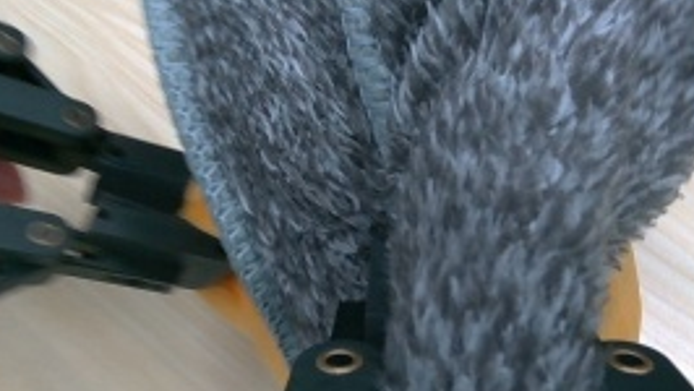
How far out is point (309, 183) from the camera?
0.099m

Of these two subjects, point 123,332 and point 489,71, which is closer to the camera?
point 489,71

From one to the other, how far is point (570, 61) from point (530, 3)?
11 mm

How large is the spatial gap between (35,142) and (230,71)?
0.090 m

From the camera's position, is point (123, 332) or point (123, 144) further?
point (123, 332)

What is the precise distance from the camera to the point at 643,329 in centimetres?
22.0

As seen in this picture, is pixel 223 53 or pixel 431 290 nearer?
pixel 431 290

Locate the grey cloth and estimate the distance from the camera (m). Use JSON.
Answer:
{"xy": [504, 157], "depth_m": 0.074}

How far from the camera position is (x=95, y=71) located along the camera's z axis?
0.282m

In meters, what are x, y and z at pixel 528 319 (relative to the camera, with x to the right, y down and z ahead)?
(0.022, 0.015, 0.065)

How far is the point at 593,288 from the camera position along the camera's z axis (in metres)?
0.068

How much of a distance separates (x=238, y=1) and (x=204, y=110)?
0.067 feet

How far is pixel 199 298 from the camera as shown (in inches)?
8.91

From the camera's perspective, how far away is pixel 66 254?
0.150 m

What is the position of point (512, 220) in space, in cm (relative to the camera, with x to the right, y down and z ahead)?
(2.1, 0.3, 7.0)

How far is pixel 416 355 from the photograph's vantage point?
6.7cm

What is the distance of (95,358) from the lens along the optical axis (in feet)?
0.704
